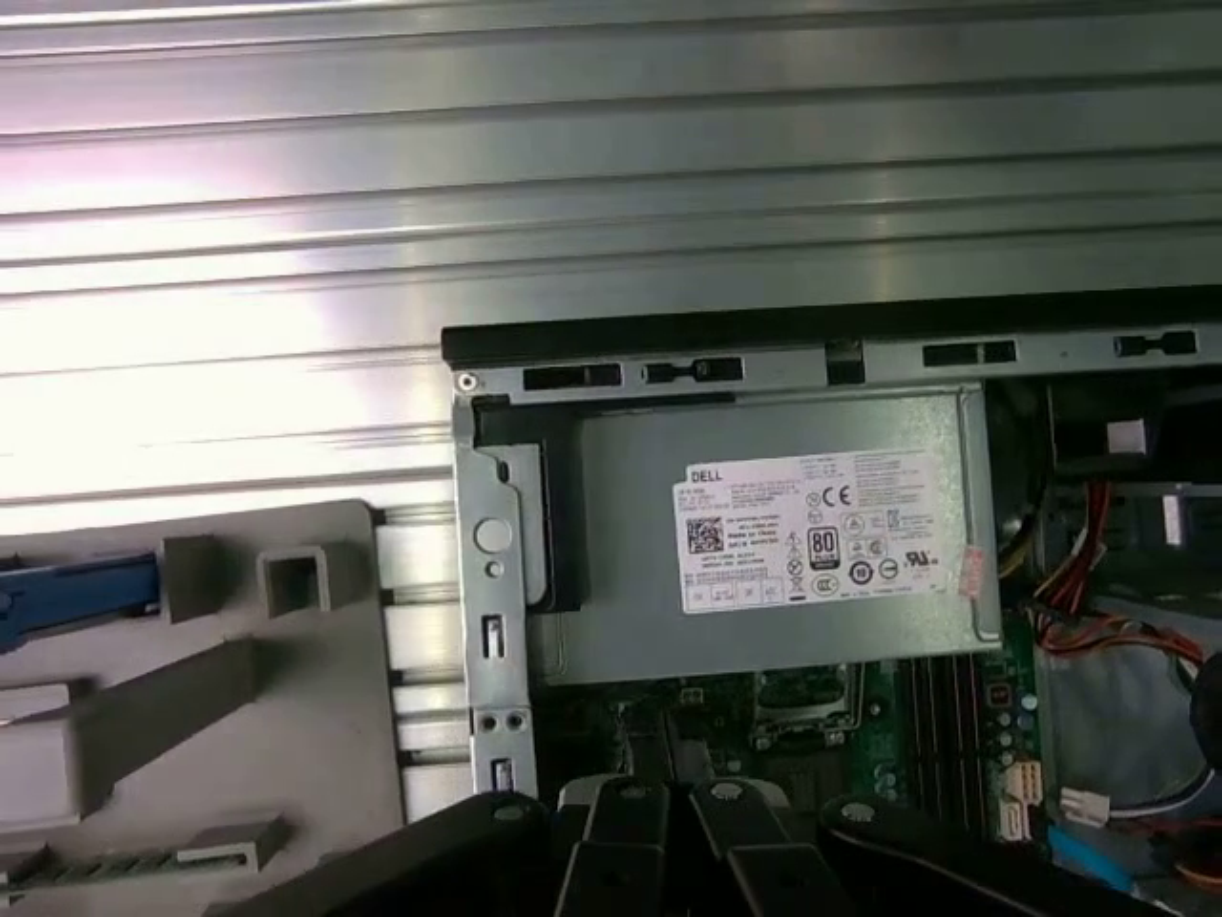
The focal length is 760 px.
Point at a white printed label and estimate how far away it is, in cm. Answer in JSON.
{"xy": [837, 526], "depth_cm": 21.8}
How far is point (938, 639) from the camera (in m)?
0.218
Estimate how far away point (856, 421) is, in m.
0.218
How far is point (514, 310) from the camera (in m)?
0.374
